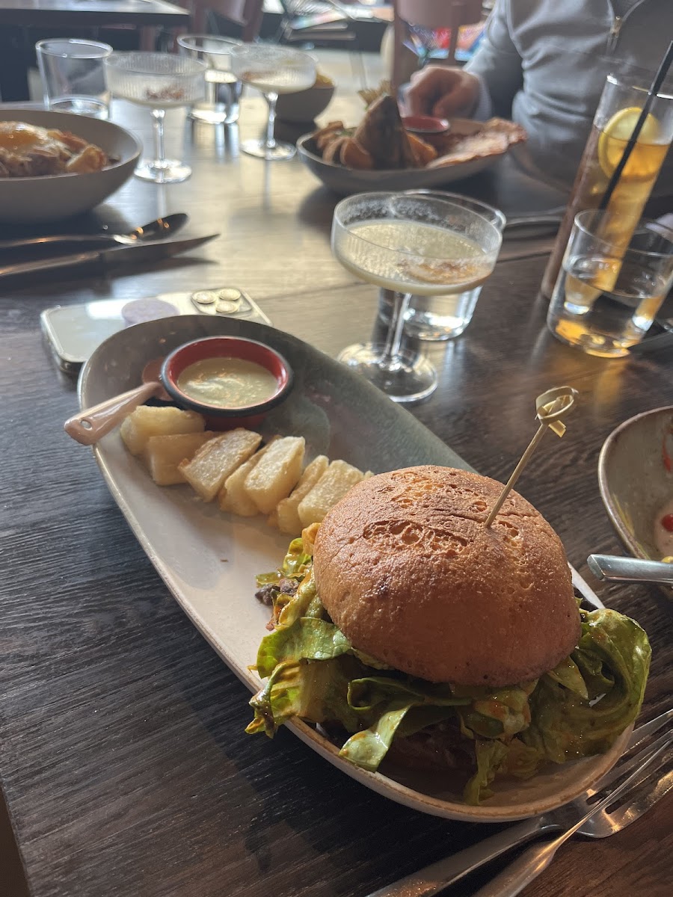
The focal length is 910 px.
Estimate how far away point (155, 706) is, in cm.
38.4
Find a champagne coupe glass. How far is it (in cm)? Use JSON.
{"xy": [409, 270], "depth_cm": 53.4}
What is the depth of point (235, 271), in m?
0.652
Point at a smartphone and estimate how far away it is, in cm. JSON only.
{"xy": [124, 313], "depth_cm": 56.8}
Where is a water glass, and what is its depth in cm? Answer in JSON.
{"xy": [452, 305], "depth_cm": 62.1}
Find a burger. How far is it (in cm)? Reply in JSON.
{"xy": [444, 635], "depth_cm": 35.3}
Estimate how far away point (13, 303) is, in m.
0.573
